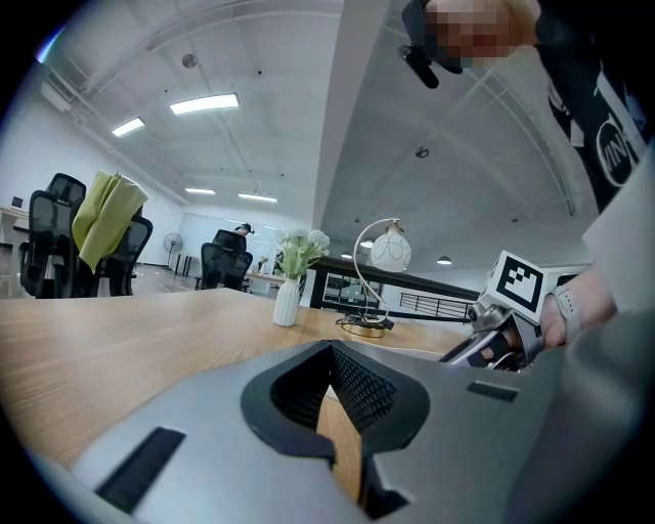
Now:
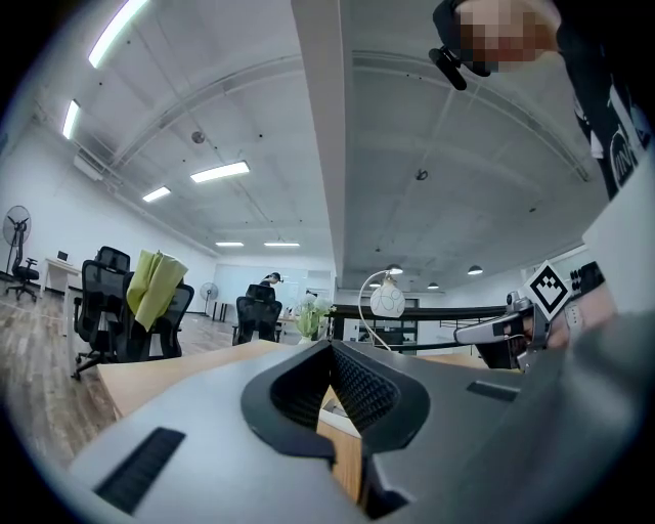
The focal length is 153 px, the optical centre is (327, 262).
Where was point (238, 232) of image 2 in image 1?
[212, 179]
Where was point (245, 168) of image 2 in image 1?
[234, 102]
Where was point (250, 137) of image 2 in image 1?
[247, 72]
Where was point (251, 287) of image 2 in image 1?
[219, 232]
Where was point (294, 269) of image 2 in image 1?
[266, 227]
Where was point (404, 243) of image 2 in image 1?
[384, 219]
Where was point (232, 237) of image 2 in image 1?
[204, 185]
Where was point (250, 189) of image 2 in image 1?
[233, 129]
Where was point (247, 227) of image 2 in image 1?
[222, 175]
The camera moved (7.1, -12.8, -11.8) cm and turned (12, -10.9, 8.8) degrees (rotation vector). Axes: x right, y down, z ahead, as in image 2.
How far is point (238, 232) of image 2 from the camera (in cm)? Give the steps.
In image 1: (212, 179)
Lens distortion: too large to triangulate
Depth ≈ 573.0 cm
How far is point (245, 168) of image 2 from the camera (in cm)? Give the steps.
In image 1: (234, 102)
Lens distortion: too large to triangulate
Depth ≈ 199.7 cm
